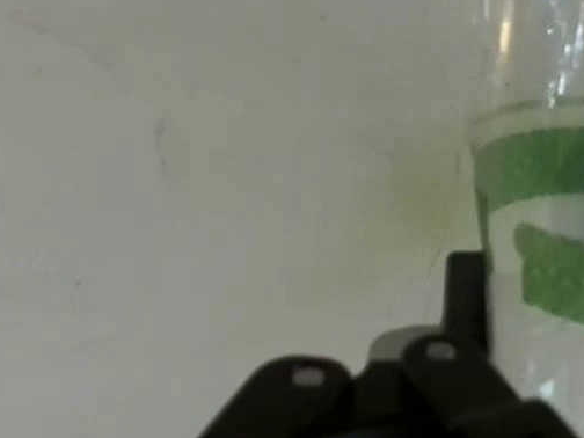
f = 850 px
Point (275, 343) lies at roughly 19.5 centimetres from the camera.
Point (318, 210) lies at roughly 18.8 centimetres from the camera.
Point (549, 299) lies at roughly 15.8 centimetres from the camera.
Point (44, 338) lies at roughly 20.0 centimetres from the camera.
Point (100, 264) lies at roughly 19.5 centimetres from the camera.
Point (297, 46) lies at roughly 18.1 centimetres from the camera.
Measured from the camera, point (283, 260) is 19.1 centimetres away.
